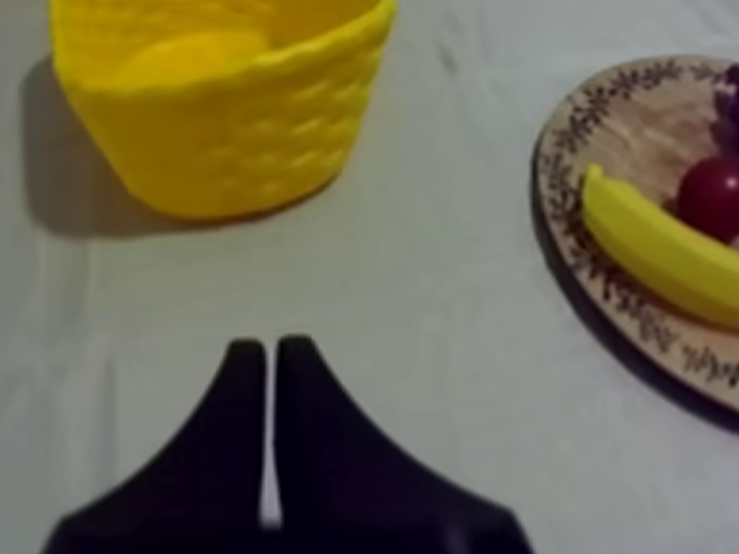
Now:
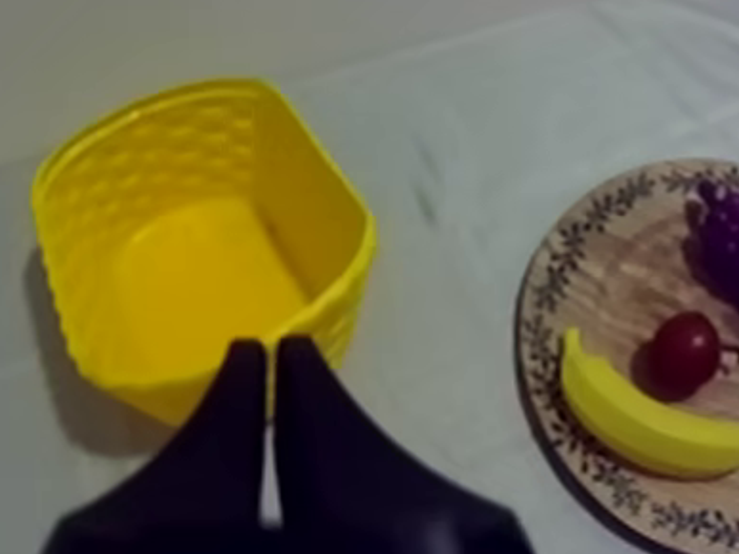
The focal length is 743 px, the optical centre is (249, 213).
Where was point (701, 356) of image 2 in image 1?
[735, 199]
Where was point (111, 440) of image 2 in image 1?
[78, 222]
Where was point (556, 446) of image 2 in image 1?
[575, 270]
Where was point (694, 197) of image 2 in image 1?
[723, 87]
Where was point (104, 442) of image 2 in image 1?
[70, 225]
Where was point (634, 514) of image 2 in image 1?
[664, 352]
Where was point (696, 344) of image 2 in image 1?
[729, 186]
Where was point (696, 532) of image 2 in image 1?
[733, 382]
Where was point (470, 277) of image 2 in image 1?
[488, 119]
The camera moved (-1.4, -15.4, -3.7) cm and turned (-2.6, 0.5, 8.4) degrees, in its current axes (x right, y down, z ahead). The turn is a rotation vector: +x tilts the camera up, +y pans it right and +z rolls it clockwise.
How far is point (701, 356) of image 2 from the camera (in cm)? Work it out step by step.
In image 1: (735, 199)
Lens distortion: too large to triangulate
Depth ≈ 39.0 cm
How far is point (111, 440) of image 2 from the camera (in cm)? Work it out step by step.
In image 1: (78, 222)
Lens distortion: too large to triangulate
Depth ≈ 48.5 cm
